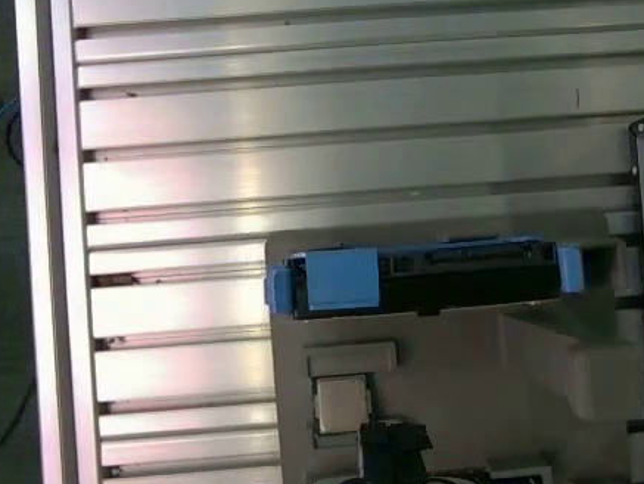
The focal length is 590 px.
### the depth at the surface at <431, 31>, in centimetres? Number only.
37.4

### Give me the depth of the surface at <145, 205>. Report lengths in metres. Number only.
0.378

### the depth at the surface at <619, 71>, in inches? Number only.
14.5

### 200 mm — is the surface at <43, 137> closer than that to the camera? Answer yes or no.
No.

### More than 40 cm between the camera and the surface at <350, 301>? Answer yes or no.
No.

